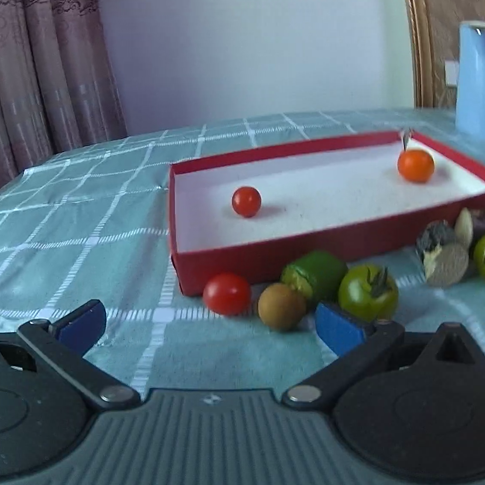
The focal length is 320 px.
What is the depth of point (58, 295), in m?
0.220
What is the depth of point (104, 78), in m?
1.235
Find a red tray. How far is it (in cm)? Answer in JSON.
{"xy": [338, 196], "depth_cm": 29.1}
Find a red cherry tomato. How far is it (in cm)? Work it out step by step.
Location: (226, 293)
Edges: (203, 294), (250, 294)
Apparent size = 250 − 203 = 47 px
True size ≈ 2.7 cm
Depth = focal length × true size ÷ apparent size = 320 × 2.7 ÷ 47 = 18.4 cm
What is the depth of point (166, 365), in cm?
15.0
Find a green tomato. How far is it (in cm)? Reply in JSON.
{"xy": [368, 293], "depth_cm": 14.0}
